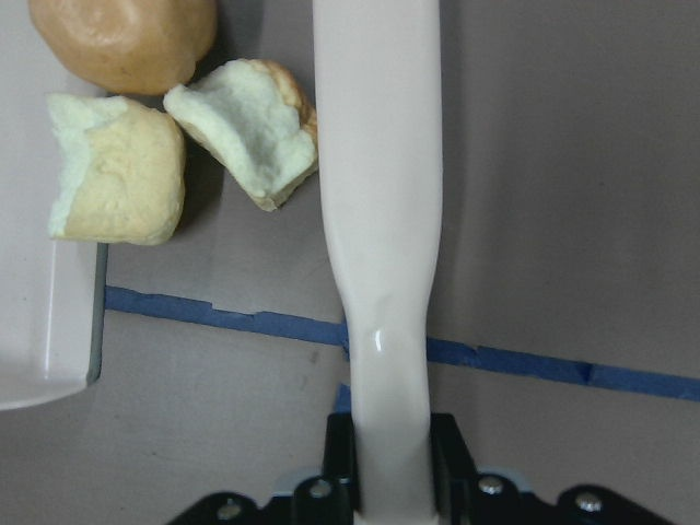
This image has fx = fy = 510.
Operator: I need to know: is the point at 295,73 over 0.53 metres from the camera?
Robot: nope
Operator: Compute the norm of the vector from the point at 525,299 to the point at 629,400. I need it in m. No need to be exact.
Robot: 0.06 metres
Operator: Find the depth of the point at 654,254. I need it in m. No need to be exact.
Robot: 0.22 metres
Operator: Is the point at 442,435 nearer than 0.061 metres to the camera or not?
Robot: nope
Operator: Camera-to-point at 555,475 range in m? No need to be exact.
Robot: 0.22 metres
